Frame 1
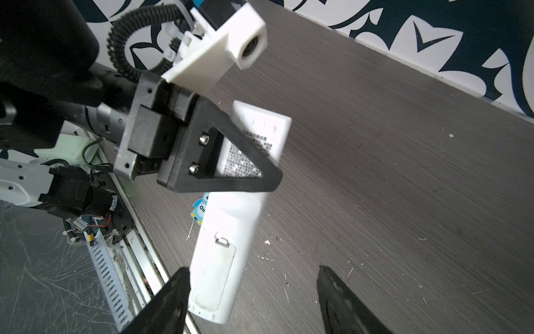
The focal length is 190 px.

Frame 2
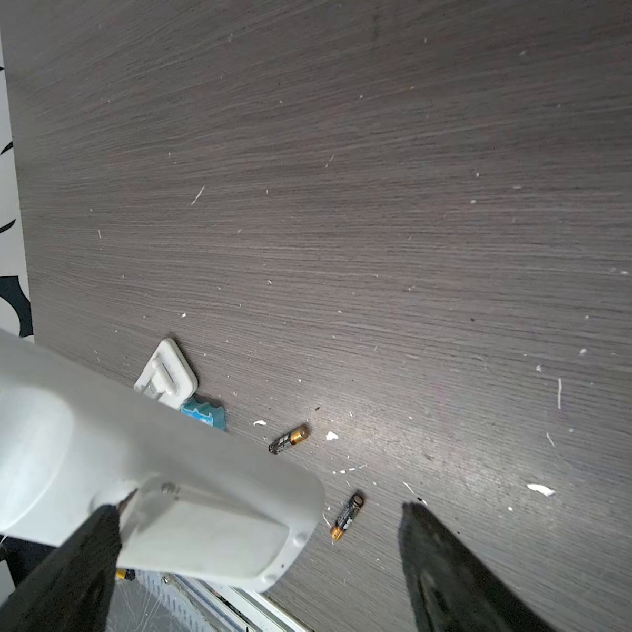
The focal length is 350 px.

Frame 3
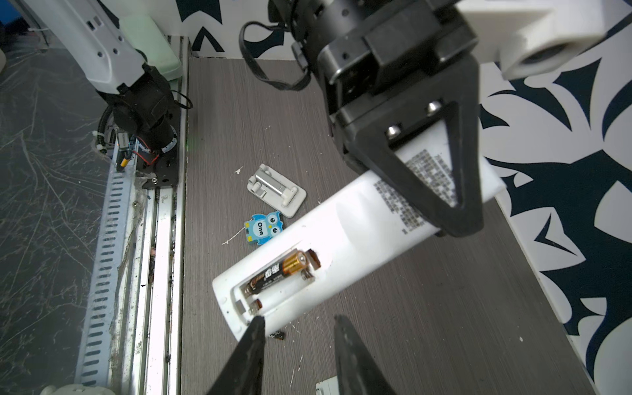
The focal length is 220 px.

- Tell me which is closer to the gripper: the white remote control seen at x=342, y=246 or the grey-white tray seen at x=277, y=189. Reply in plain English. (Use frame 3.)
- Looking at the white remote control seen at x=342, y=246 and the grey-white tray seen at x=277, y=189, the one closer to the robot's fingers is the white remote control.
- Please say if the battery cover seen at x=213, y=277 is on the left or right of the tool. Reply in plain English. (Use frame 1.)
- In the photo, the battery cover seen at x=213, y=277 is found to the left of the gripper.
